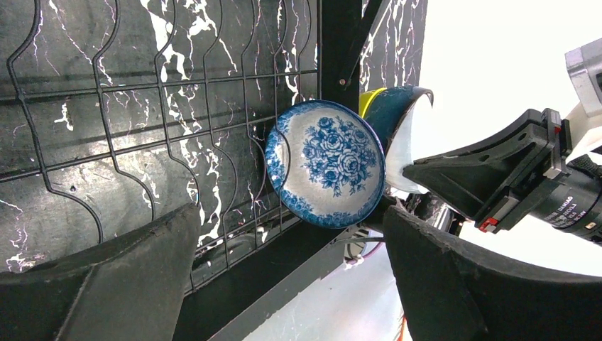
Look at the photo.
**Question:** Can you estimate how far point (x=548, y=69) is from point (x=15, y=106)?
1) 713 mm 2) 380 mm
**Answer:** 1)

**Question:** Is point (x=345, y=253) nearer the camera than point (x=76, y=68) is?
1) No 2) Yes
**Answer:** 1)

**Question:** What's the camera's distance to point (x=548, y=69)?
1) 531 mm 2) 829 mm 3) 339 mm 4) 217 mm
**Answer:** 1)

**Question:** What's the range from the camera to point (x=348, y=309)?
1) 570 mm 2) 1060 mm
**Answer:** 1)

